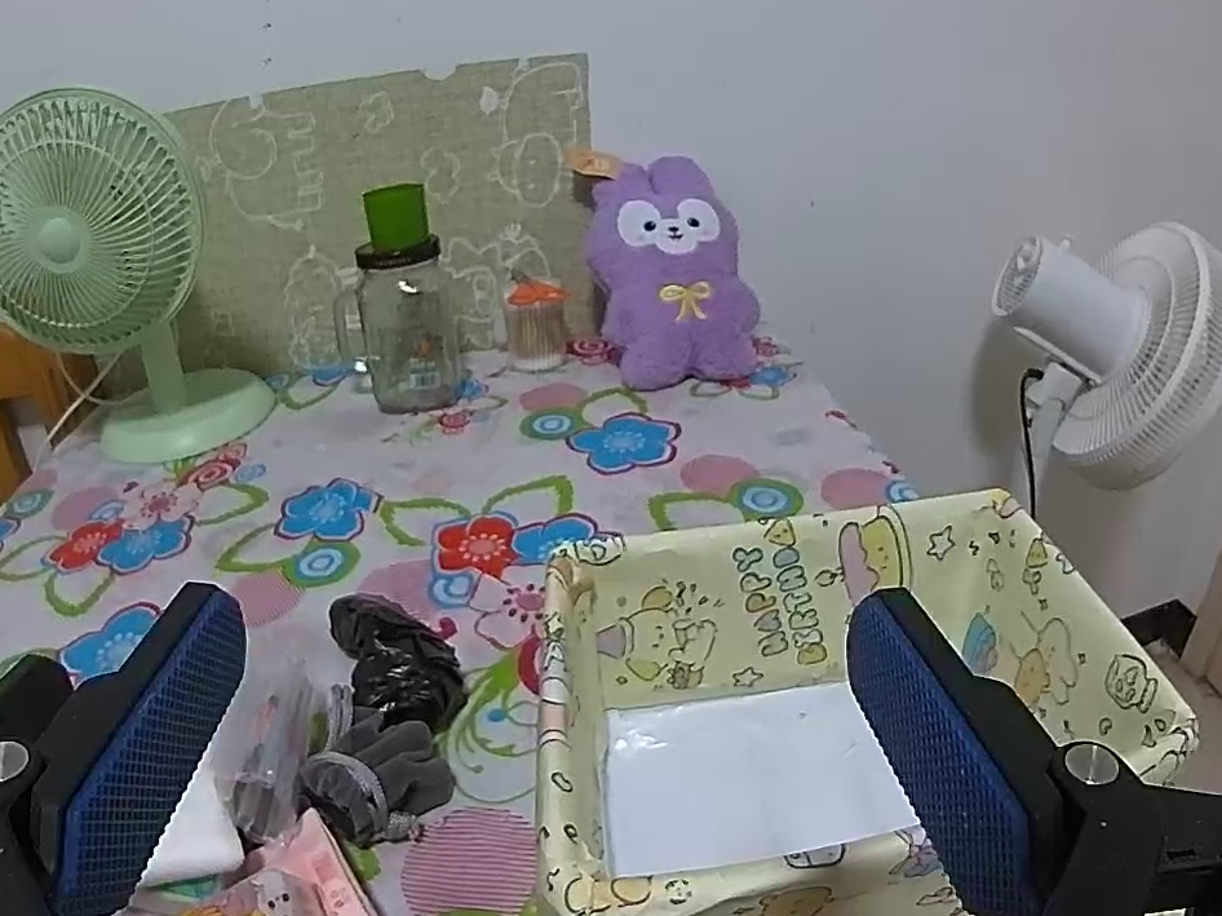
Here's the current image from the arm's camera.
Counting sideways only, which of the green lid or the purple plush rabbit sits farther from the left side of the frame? the purple plush rabbit
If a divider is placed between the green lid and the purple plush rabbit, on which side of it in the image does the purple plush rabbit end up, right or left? right
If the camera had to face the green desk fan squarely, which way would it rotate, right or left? left
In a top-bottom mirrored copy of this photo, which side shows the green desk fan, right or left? left
